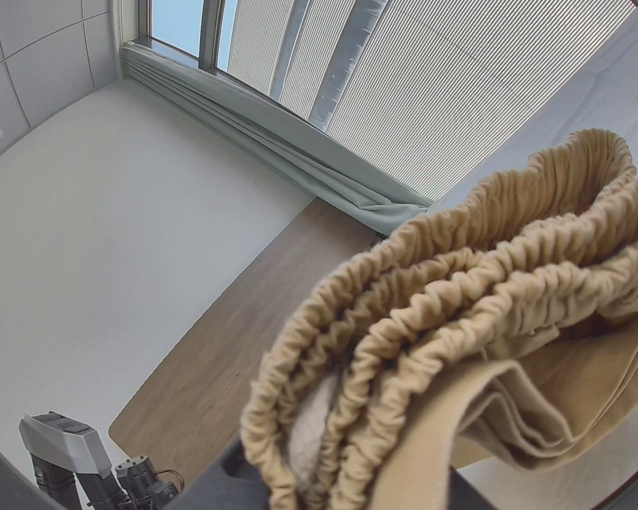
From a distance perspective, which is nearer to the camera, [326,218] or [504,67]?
[504,67]

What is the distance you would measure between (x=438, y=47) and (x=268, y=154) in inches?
36.96

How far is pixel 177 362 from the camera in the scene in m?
0.797

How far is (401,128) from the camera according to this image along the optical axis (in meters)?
0.953

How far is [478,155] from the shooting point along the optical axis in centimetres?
84.4

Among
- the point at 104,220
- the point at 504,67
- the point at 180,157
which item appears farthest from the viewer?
the point at 180,157

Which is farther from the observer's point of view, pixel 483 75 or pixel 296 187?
pixel 296 187

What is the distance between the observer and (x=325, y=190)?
121.8 cm

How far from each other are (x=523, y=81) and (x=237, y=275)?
4.439 feet

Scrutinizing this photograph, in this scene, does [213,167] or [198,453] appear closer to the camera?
[198,453]

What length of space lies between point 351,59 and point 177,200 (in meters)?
1.044

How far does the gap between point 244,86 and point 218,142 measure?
14.61 inches

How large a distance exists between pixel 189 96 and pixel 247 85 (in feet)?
1.273

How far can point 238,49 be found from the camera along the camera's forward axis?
1.091m

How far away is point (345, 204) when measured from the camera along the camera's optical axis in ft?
3.918

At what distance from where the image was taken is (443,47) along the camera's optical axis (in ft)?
2.176

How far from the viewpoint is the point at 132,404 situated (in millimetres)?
674

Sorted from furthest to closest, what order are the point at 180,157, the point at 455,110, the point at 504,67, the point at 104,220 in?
1. the point at 180,157
2. the point at 104,220
3. the point at 455,110
4. the point at 504,67

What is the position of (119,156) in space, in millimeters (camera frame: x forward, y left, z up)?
(1156, 1179, 583)

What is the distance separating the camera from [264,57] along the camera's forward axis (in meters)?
1.052

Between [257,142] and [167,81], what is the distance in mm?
847

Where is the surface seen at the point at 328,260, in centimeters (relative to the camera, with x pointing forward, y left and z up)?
(117.4, -4.7, -2.8)

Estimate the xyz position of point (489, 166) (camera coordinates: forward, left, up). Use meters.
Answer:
(0.678, -0.556, 0.293)
